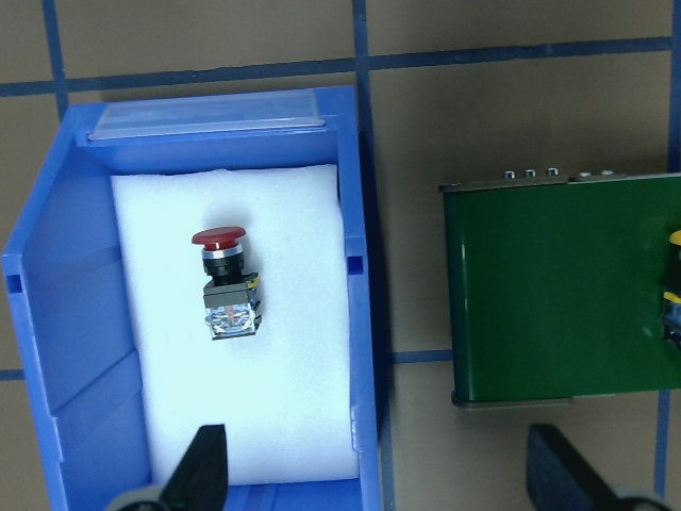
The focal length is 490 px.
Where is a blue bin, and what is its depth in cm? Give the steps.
Pixel: (362, 318)
Opposite edges: (11, 318), (369, 298)
Size in the image = sqrt((369 - 11)**2 + (318 - 298)**2) = 359 px
True size ~ 20.1 cm
Distance from the camera = focal length * true size / size in the image = 490 * 20.1 / 359 = 27.4 cm
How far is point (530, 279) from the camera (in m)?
0.337
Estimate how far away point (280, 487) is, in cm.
40.2
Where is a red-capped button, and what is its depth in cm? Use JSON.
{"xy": [230, 282], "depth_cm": 35.2}
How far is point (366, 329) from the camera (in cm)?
27.0
